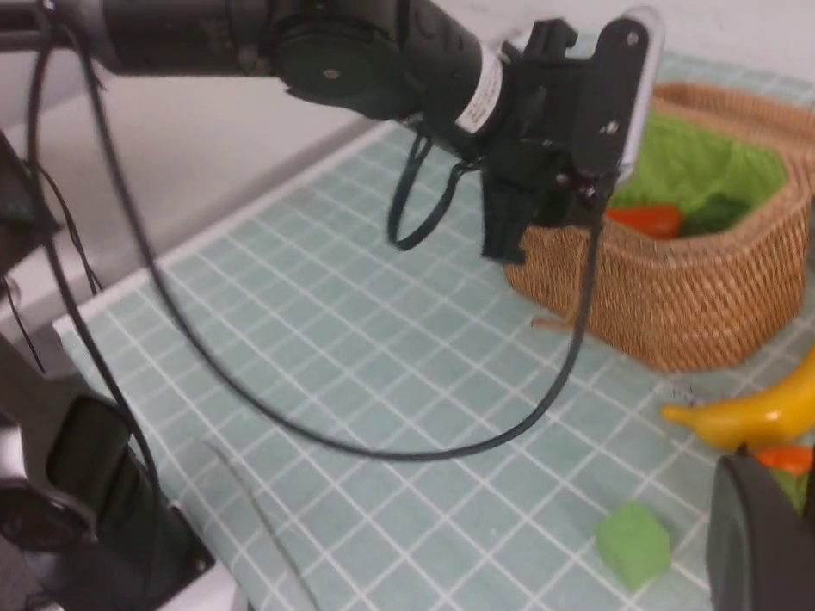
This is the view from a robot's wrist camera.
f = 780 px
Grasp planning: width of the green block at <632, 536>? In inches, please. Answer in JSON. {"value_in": 1.8}
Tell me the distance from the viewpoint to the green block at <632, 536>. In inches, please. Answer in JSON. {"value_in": 19.8}
